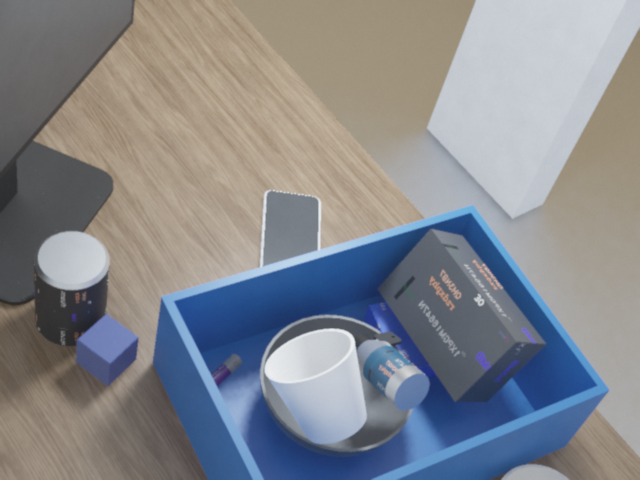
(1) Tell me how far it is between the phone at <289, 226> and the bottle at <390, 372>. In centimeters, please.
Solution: 29.9 centimetres
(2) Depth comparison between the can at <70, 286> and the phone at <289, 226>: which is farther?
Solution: the phone
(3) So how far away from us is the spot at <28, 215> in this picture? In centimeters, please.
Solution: 118.2 centimetres
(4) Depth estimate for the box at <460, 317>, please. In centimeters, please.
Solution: 108.1 centimetres
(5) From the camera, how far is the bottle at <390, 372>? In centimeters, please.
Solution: 101.3 centimetres
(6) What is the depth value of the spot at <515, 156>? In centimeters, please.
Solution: 249.6 centimetres
